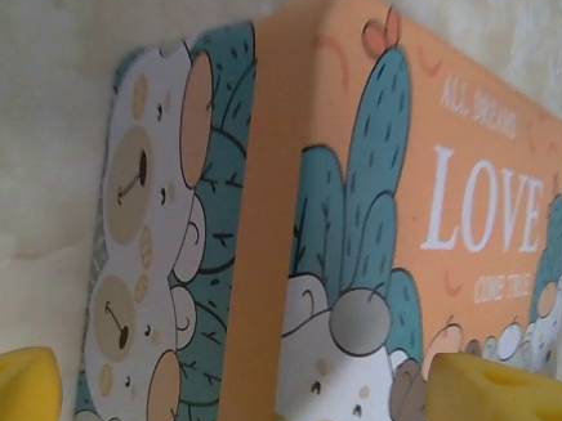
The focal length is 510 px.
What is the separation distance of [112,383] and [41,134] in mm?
65

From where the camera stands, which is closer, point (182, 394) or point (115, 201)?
point (182, 394)

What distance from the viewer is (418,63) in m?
0.11

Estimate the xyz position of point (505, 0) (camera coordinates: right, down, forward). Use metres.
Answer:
(0.147, -0.138, 0.337)

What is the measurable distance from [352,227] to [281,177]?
0.02 m

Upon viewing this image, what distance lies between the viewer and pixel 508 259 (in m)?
0.16

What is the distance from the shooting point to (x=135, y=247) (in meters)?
0.12

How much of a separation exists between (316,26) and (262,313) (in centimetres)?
5.1

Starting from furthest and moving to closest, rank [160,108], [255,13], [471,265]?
[255,13] → [471,265] → [160,108]

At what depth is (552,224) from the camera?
0.19 meters

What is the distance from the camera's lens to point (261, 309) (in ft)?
0.30

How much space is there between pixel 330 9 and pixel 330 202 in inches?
1.34

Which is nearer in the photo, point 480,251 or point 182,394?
point 182,394

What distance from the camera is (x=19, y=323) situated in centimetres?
12.4

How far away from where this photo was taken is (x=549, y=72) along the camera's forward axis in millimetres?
415

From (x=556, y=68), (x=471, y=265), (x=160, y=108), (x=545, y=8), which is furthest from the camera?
(x=556, y=68)

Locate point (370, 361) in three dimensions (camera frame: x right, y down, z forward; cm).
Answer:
(1.8, 3.1, 10.8)

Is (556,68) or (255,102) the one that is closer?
(255,102)

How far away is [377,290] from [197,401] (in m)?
0.04

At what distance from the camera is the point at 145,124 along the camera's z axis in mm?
123

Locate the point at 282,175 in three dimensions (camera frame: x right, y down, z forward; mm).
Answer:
(0, -6, 90)

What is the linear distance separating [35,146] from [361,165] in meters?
0.08

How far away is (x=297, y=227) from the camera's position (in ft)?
0.29
